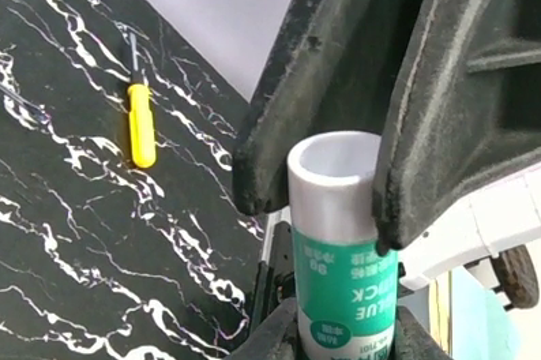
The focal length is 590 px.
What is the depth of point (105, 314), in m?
0.44
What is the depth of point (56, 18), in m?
0.51
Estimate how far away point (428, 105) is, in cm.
9.6
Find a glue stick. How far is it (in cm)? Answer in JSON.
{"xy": [346, 277], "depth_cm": 10.4}
